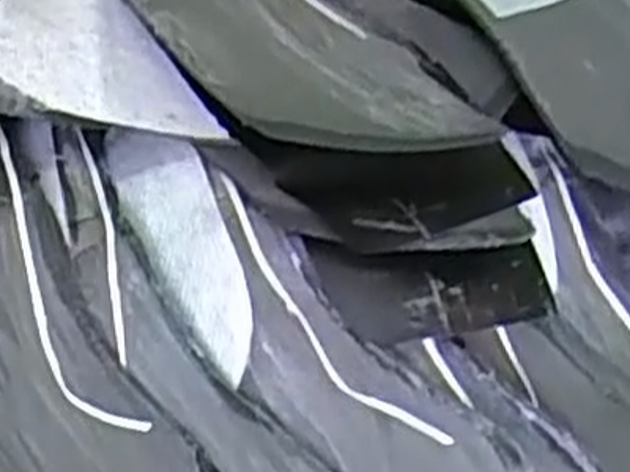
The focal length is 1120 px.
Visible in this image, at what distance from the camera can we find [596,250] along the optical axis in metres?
0.34

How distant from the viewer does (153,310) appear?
28.6 cm

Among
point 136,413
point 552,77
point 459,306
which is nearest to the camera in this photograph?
point 136,413

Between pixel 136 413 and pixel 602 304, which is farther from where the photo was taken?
pixel 602 304

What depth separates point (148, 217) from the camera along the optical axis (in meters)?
0.30

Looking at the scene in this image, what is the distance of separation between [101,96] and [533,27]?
0.13m

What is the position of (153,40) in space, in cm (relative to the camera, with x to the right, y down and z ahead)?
(-4.4, -5.3, 29.9)

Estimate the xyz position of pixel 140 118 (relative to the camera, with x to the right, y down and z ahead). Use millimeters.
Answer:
(-46, -31, 295)

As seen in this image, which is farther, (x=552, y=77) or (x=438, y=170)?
(x=552, y=77)

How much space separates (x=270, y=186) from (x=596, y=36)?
11.4 cm

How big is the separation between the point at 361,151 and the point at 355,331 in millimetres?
46

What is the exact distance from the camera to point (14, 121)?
0.951 ft

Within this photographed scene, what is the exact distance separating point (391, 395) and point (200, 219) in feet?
0.22

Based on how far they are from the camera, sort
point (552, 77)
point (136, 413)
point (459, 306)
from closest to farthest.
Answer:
point (136, 413), point (459, 306), point (552, 77)

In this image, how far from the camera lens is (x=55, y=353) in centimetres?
27.4

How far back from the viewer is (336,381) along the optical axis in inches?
11.34

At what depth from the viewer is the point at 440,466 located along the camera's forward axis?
11.20 inches

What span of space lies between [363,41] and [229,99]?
6.5cm

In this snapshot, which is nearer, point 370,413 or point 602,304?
point 370,413

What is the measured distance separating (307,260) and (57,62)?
8.4 centimetres

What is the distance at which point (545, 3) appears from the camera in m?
0.35

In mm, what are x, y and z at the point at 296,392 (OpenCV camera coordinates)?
(-5, 40, 287)

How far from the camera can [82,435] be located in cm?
26.7
